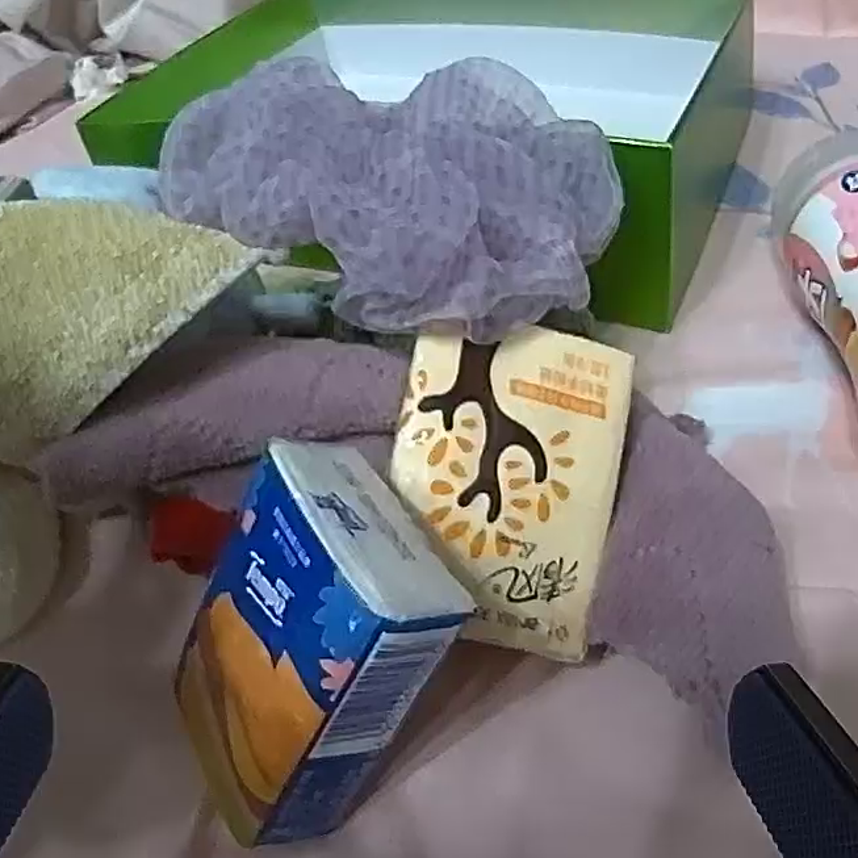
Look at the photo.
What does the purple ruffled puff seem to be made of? It seems to be made of soft plastic mesh.
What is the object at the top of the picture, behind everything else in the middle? It is an open green box with a white inside.
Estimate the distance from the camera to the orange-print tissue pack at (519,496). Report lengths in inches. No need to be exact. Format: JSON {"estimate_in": 7}
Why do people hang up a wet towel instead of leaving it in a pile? So it dries faster
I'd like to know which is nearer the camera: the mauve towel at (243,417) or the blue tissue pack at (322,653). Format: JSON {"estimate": "blue tissue pack"}
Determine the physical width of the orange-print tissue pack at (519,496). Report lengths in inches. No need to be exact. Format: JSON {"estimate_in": 2}
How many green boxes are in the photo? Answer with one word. One
